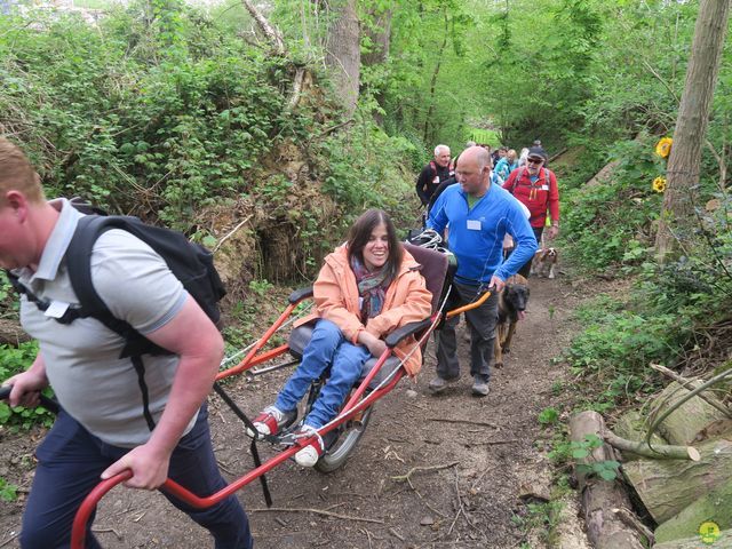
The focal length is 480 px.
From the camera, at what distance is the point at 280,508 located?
3.12m

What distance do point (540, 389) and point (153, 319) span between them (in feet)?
13.8

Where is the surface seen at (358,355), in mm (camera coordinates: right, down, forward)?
(-48, 518, 3092)

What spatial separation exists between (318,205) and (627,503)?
16.2ft

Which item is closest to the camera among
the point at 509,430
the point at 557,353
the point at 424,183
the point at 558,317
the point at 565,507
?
the point at 565,507

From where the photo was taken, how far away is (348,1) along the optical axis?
8875mm

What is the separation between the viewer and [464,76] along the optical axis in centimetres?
1939

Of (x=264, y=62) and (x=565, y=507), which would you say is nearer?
(x=565, y=507)

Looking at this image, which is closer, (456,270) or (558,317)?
(456,270)

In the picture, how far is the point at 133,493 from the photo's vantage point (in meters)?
3.28

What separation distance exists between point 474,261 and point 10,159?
3649 mm

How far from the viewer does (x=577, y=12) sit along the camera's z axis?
14.5 meters

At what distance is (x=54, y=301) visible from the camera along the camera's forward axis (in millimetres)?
1420

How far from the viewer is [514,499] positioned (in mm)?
3244

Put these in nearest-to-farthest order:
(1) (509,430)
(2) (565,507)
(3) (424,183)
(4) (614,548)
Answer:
(4) (614,548) → (2) (565,507) → (1) (509,430) → (3) (424,183)

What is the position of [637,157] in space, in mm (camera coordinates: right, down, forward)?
(5181, -2236, 9172)

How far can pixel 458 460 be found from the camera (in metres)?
3.69

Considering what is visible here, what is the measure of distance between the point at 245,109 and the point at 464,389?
14.4 ft

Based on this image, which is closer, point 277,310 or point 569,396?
point 569,396

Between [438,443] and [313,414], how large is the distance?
1520 mm

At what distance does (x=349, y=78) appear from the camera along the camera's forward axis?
8844mm

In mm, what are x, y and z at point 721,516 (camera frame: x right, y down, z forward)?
(1678, 1143, 2271)

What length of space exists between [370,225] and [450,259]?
3.02 feet
